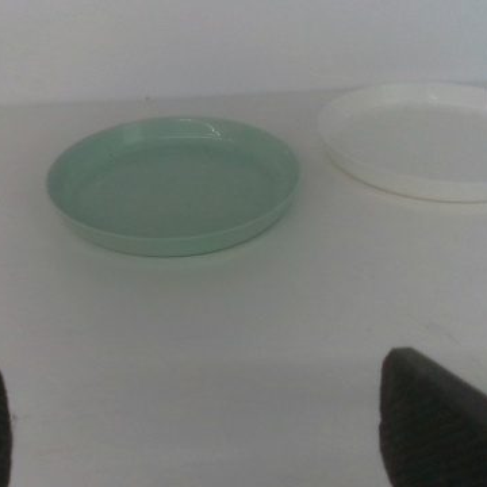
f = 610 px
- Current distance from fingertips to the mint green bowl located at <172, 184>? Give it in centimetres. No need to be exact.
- 37 cm from the fingertips.
